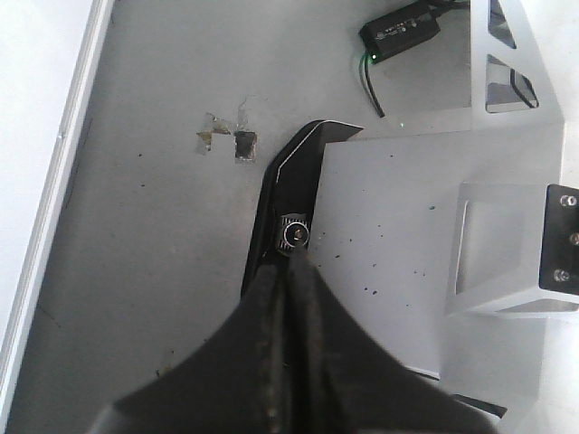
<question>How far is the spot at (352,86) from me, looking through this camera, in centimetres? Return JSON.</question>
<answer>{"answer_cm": 112.4}</answer>
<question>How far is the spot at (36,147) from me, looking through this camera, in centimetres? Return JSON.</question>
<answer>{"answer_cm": 31.1}</answer>
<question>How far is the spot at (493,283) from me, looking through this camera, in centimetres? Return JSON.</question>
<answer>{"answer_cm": 37.7}</answer>
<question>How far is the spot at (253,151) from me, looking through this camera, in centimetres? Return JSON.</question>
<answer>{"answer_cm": 105.4}</answer>
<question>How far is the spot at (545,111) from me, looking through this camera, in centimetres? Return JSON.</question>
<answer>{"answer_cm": 44.4}</answer>
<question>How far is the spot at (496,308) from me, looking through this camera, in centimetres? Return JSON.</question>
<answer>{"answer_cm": 40.1}</answer>
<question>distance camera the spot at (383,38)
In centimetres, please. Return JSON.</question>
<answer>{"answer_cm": 110.9}</answer>
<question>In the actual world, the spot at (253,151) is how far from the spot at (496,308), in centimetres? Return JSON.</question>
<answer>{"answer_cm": 73.7}</answer>
